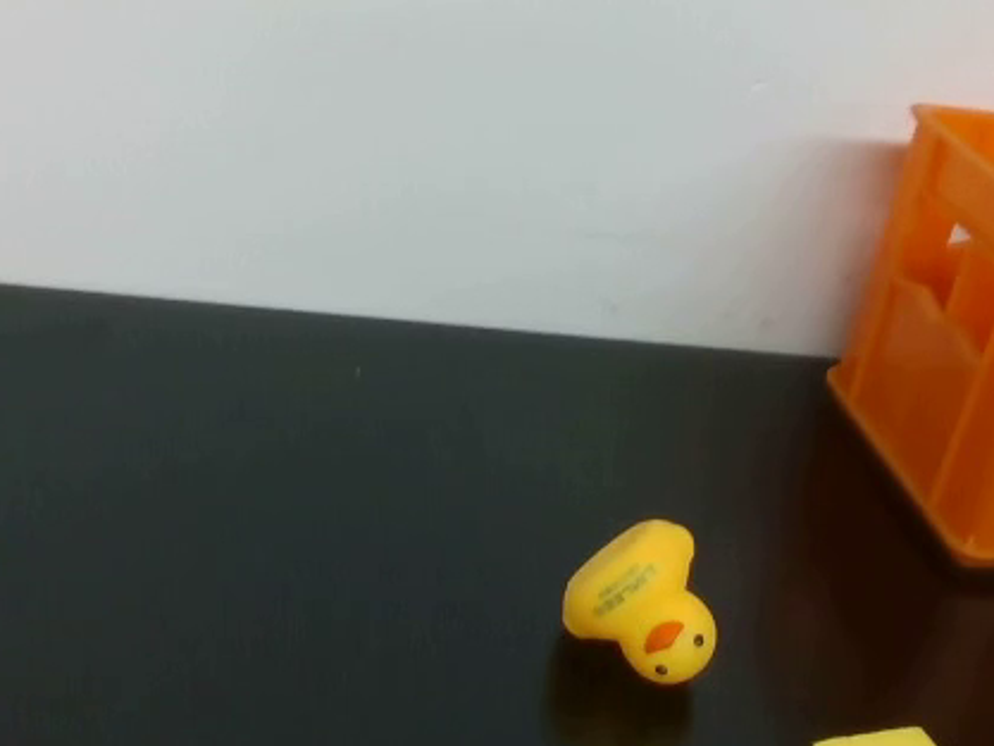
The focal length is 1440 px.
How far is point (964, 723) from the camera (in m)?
0.473
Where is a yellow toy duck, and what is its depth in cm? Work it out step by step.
Position in the image: (625, 599)
Edges: (591, 559), (716, 634)
Size in the image = sqrt((716 - 591)**2 + (634 - 559)**2) = 146 px
Real size ~ 4.6 cm
Distance = focal length * real size / size in the image = 1440 * 4.6 / 146 = 45.4 cm
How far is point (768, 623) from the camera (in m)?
0.498
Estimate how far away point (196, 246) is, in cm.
60.4
